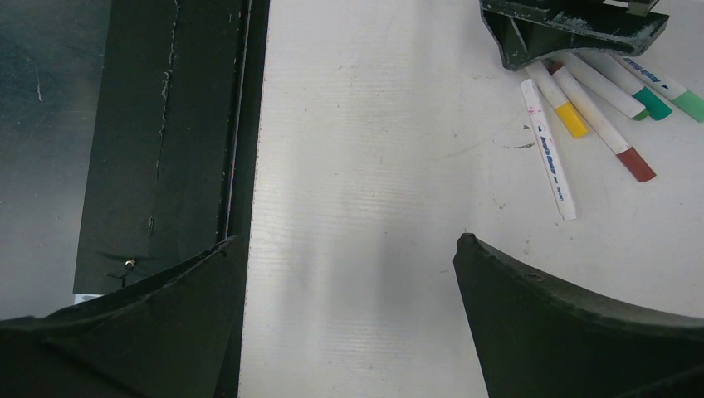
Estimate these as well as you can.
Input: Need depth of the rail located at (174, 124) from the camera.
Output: 32.9cm
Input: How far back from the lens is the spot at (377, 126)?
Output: 31.5cm
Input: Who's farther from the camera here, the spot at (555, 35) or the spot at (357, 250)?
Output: the spot at (357, 250)
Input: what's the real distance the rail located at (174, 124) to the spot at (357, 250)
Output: 20.4cm
